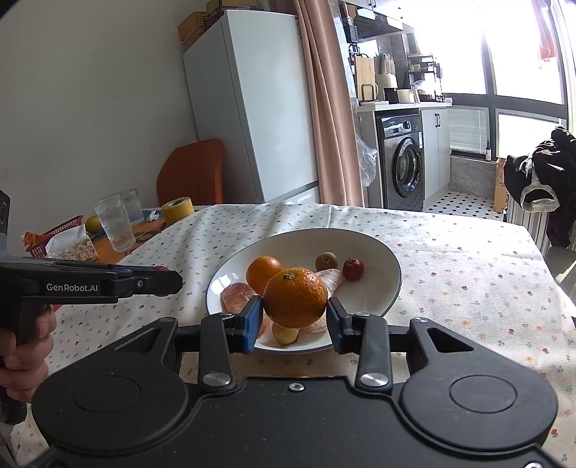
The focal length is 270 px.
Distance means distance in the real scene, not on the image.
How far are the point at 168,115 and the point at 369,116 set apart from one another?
1.155m

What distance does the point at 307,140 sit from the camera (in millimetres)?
1199

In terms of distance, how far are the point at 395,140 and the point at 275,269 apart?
5.350 ft

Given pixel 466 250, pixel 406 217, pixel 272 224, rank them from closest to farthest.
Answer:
pixel 466 250 < pixel 406 217 < pixel 272 224

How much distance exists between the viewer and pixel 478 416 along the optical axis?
36 millimetres

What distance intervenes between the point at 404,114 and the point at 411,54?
119.5 cm

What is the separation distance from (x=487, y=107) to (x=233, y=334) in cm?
282.7

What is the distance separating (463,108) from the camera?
2.054 m

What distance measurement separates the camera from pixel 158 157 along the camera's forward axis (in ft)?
4.140

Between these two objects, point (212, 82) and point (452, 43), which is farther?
point (452, 43)

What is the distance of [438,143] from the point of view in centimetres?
204.8

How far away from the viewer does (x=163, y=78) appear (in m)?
1.140

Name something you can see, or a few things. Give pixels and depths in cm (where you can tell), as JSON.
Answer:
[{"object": "small red fruit", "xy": [353, 268], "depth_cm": 30.0}, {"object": "small brown round fruit", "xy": [325, 260], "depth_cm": 31.7}, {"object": "small pale fruit", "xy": [284, 332]}, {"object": "white bowl", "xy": [392, 284], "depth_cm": 24.7}]

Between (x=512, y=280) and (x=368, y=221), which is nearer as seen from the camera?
(x=512, y=280)

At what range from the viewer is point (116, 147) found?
1.091m

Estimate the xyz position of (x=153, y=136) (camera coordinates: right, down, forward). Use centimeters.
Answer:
(-75.7, -53.8, 120.9)

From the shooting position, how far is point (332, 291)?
0.282m

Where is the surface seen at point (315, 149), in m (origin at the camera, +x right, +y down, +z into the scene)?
(0.094, -0.423, 1.231)
